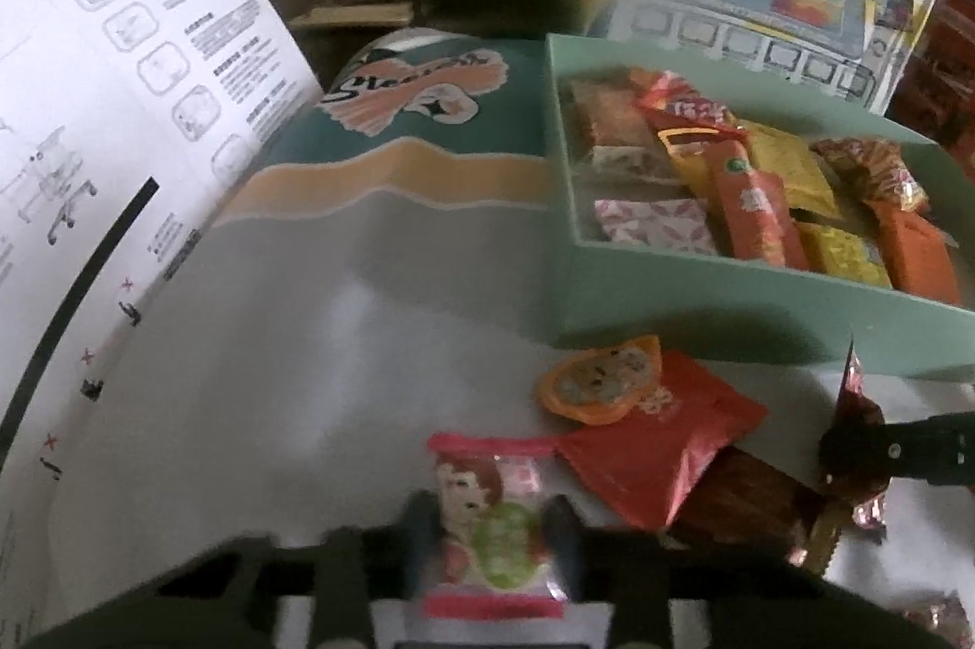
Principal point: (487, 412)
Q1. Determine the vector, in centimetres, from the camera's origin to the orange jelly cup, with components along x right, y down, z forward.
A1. (4.0, -0.2, 18.7)

